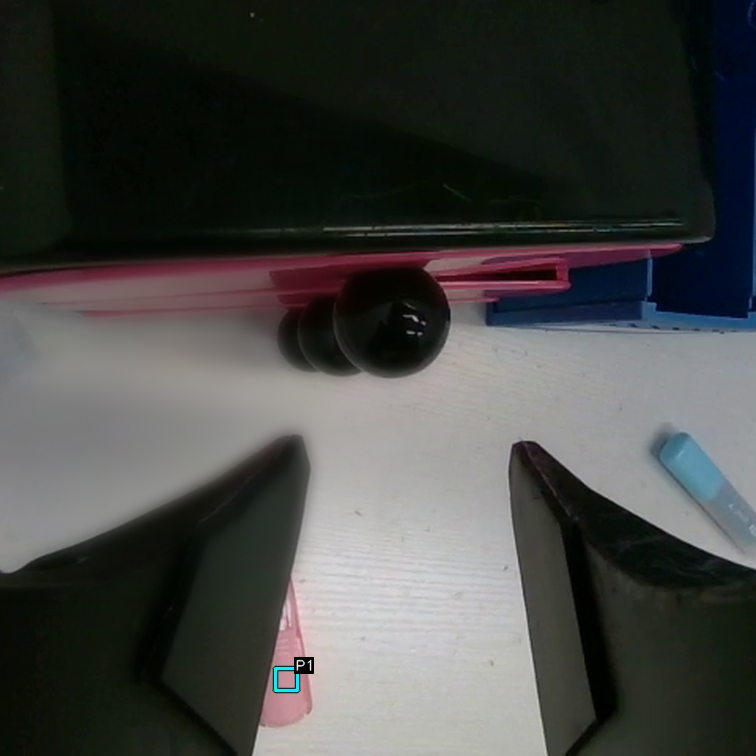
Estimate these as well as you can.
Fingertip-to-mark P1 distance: 21 cm.
